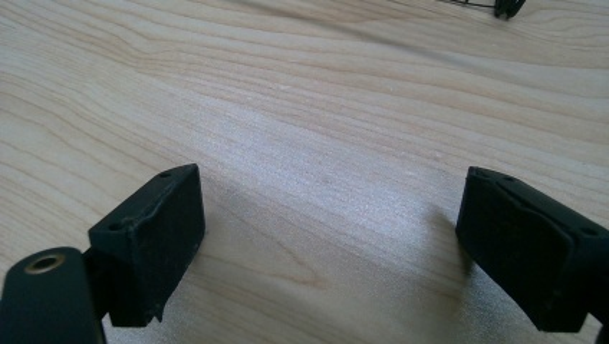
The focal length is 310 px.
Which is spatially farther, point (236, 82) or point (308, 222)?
point (236, 82)

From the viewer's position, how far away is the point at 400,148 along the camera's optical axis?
11.5 centimetres

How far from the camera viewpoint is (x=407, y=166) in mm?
112

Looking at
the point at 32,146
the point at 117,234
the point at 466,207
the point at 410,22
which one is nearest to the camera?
the point at 117,234

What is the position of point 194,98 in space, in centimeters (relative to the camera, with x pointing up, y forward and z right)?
(3.0, 12.5, -4.4)

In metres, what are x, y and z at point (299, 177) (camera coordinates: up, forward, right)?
(-0.002, 0.110, -0.002)

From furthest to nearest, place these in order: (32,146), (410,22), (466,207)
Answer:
(410,22), (32,146), (466,207)

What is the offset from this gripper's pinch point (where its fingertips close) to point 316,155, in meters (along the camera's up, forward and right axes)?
(0.012, 0.001, -0.004)

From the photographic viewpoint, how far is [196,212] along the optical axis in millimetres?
83

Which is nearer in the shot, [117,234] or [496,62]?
[117,234]

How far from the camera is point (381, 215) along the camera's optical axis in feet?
0.340

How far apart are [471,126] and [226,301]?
10.7cm

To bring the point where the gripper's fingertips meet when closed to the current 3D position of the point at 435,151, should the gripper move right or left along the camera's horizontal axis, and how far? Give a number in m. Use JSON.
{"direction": "right", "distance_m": 0.040}

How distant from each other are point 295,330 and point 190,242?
0.039 meters

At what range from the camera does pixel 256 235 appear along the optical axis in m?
0.101

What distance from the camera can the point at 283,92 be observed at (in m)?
0.127

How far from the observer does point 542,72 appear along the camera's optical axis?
13.2cm

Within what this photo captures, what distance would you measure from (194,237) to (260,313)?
3.0 centimetres

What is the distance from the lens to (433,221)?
10.3 cm

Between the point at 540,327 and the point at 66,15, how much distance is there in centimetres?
21.2

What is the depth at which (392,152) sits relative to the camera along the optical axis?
114 mm

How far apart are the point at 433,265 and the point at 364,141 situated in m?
0.049

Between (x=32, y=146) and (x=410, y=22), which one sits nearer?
(x=32, y=146)

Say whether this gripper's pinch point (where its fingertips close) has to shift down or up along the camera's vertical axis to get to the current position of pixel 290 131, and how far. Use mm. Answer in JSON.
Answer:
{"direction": "up", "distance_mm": 22}

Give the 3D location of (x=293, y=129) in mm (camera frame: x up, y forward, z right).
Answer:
(16, 119, -4)

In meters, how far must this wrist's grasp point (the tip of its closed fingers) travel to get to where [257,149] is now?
0.030
